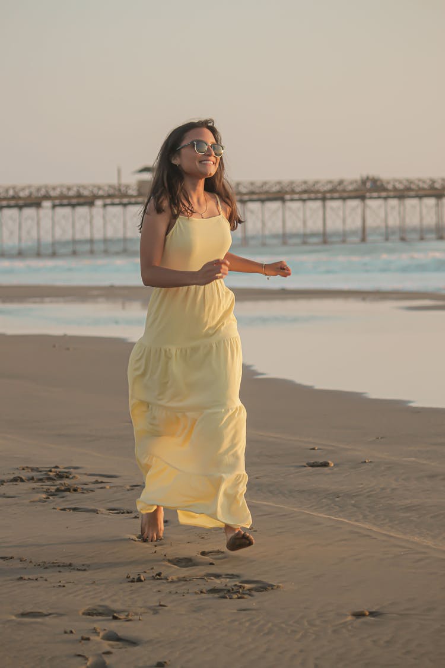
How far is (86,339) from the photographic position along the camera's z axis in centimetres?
2429

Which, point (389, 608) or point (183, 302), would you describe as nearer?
point (389, 608)

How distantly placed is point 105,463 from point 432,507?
2.50 metres

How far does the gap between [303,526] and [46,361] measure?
12.2 m

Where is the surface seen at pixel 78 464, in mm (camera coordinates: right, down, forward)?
(-774, 700, 10129)

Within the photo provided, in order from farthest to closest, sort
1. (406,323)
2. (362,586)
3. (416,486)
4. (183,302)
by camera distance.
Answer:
1. (406,323)
2. (416,486)
3. (183,302)
4. (362,586)

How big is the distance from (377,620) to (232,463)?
5.31 feet

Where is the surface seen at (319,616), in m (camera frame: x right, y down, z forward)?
(0.30, 0.87, 5.82)

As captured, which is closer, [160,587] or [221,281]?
[160,587]

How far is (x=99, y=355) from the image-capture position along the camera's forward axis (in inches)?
818

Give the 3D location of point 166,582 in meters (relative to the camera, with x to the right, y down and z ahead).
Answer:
(-0.19, 0.86, 6.54)

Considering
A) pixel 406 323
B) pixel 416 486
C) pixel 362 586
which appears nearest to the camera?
pixel 362 586

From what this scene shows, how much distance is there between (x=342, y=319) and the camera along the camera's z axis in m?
29.4

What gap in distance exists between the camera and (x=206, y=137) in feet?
25.0

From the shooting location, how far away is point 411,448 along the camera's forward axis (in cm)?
1089

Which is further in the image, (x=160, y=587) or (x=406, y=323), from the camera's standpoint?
(x=406, y=323)

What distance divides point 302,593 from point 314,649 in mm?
934

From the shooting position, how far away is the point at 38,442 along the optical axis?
37.4 feet

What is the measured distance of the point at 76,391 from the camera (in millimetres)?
15971

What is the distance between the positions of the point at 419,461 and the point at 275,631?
15.2 feet

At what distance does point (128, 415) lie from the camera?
528 inches

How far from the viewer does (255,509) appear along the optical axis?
27.8 feet

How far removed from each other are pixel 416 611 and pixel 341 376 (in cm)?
1142
